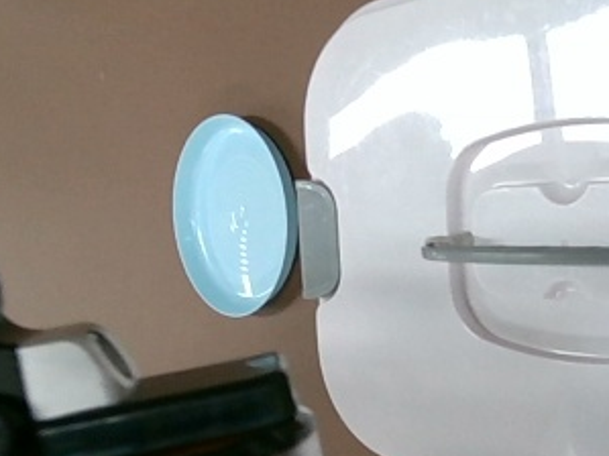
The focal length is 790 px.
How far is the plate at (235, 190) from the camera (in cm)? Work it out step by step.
Real size ≈ 18.1 cm
Edges: (235, 117), (235, 316)
Apparent size = 316 - 117 = 199 px
Depth = focal length * real size / apparent size = 790 * 18.1 / 199 = 71.9 cm
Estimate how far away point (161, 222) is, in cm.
83.4
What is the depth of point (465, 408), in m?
0.371
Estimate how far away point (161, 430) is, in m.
0.155
